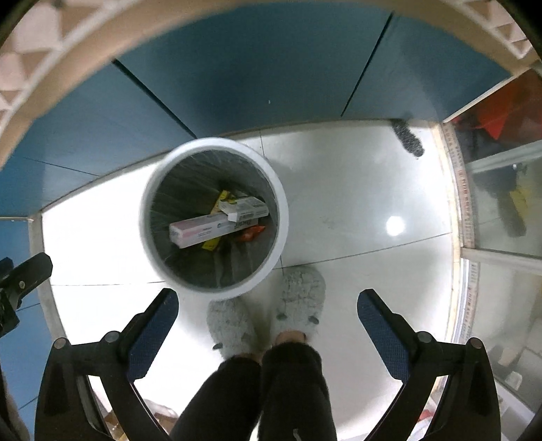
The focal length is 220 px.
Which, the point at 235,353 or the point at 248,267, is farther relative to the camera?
the point at 235,353

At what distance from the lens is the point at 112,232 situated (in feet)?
1.904

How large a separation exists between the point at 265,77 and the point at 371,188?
398 mm

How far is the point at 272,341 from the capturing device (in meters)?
0.519

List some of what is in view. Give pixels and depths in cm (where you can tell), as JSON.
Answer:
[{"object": "round white bin", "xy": [145, 215], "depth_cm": 32.0}, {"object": "white box", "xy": [246, 208], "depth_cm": 42.9}, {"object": "glass-fronted shelf", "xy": [506, 201]}, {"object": "pink-and-white box", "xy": [203, 230], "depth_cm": 37.7}, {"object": "orange wrapper", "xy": [250, 232], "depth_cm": 44.7}]

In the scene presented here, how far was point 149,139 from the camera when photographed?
406 mm

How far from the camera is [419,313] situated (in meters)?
0.521

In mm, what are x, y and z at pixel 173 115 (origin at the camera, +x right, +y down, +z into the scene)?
(-181, -198, 341)

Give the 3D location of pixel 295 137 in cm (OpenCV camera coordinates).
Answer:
(6.6, -21.9, 54.3)

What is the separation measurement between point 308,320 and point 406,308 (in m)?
0.317

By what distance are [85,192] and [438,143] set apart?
1.258m

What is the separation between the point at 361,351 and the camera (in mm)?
527

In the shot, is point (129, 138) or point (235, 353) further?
point (235, 353)

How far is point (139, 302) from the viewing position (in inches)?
22.58

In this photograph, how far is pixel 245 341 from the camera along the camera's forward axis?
0.472 meters

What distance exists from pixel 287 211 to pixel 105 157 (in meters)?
0.478

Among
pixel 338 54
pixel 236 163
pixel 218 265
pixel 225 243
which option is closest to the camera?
pixel 338 54

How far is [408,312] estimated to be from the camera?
523 mm
